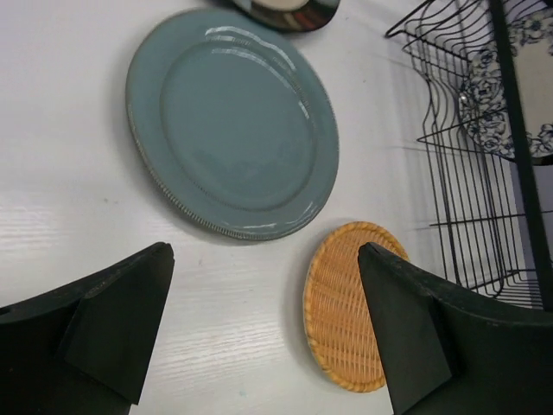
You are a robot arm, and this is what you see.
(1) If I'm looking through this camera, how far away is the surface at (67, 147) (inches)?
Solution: It's about 9.4 inches away.
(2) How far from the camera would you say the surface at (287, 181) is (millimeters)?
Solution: About 340 millimeters.
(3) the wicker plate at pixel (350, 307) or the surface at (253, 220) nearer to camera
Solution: The surface at (253, 220) is in front.
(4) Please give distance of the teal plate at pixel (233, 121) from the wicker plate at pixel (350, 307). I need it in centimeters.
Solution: 22.6 centimeters
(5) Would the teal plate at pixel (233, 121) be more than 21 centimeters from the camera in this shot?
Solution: yes
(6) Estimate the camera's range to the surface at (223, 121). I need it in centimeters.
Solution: I'd estimate 31.0 centimeters.
